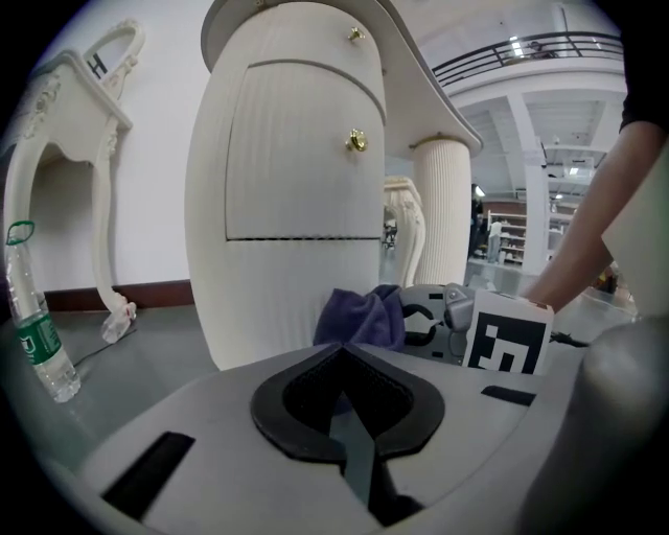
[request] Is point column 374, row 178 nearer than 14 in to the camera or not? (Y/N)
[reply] Y
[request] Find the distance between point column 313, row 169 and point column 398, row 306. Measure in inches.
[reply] 7.3 in
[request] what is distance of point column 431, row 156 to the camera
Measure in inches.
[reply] 22.1 in
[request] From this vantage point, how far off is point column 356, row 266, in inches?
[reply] 8.3 in
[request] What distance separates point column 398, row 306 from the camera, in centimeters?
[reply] 18.5 cm
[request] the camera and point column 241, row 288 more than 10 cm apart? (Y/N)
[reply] Y
